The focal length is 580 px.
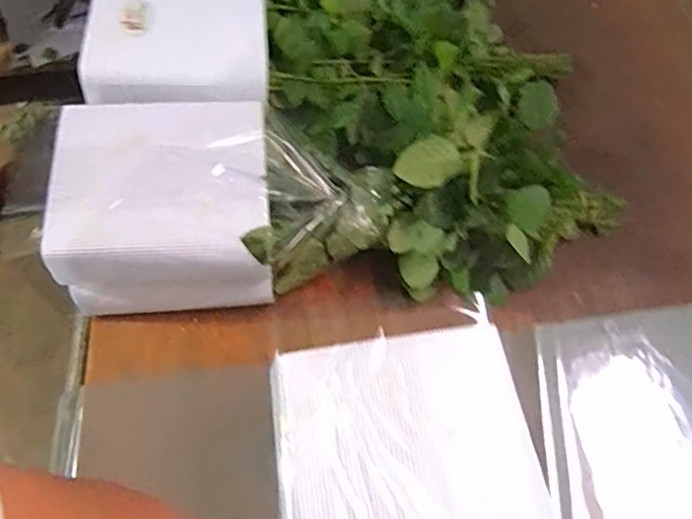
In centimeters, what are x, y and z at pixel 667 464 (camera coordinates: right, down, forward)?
(30.3, 19.3, 58.4)

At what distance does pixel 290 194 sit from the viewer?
600 mm

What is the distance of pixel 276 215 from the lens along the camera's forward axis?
0.57m

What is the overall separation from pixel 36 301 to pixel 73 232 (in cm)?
96.4

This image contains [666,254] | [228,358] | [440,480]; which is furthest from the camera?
[666,254]

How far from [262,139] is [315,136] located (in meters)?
0.13

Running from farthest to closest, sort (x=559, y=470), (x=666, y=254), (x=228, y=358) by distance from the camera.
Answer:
(x=666, y=254), (x=228, y=358), (x=559, y=470)

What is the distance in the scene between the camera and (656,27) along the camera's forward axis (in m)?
0.88

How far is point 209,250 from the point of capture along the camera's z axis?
0.55 meters

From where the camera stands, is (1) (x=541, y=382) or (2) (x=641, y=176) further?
(2) (x=641, y=176)

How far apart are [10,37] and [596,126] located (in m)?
1.50

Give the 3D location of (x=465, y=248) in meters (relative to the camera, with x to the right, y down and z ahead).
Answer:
(0.126, -0.012, 0.629)

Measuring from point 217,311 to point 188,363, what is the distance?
0.06 meters

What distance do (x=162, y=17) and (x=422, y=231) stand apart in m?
0.40

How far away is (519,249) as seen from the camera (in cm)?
61.5

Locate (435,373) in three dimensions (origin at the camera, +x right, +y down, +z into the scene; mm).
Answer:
(69, 88, 464)

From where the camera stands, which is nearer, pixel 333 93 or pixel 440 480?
pixel 440 480

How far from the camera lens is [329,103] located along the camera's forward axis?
72.3 cm

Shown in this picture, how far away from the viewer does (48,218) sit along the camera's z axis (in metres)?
0.53

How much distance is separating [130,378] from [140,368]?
1.4cm

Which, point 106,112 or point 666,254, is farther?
point 666,254

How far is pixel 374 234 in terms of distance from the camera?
62.6cm

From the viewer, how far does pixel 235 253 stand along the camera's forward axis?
0.56 meters
